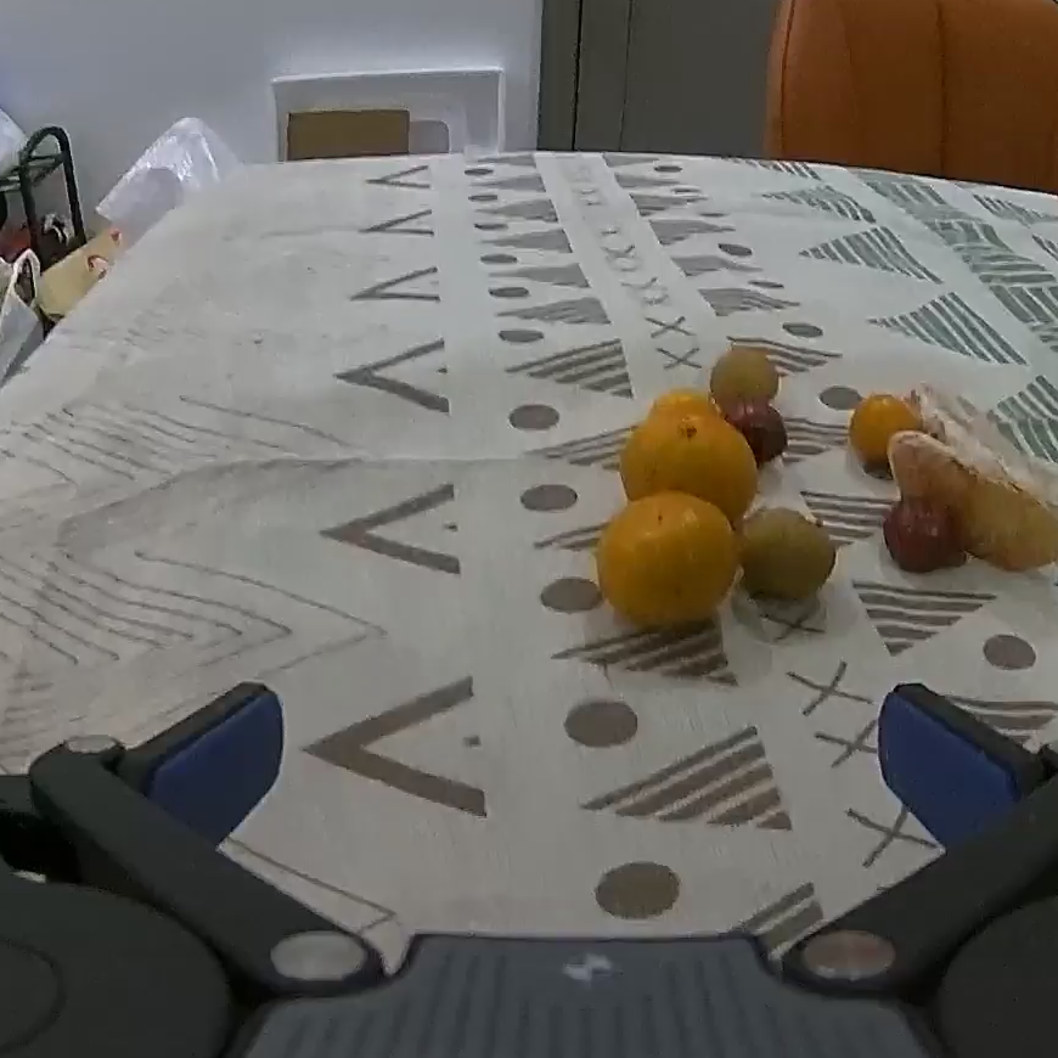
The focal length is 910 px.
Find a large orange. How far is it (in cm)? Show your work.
Position in the image: (665, 556)
Opposite edges: (596, 560), (737, 560)
Size in pixels = 737 - 596 = 141 px
Physical size: about 3.9 cm
Depth = focal length * physical size / size in pixels = 910 * 3.9 / 141 = 25.2 cm
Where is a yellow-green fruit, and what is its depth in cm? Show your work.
Position in the image: (787, 550)
Opposite edges: (788, 511), (788, 598)
Size in pixels = 598 - 511 = 87 px
Physical size: about 2.6 cm
Depth = focal length * physical size / size in pixels = 910 * 2.6 / 87 = 27.2 cm
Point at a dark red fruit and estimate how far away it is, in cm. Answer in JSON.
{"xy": [922, 539], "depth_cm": 27.2}
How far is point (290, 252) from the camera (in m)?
0.448
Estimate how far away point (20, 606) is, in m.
0.239
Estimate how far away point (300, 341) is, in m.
0.366
